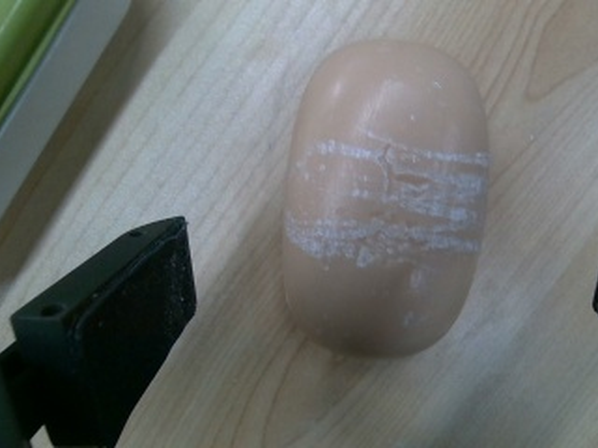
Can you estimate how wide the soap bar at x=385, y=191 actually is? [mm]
About 55 millimeters.
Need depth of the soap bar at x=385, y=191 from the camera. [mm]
About 106 millimeters.
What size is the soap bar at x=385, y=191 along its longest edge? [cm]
About 9.0 centimeters.
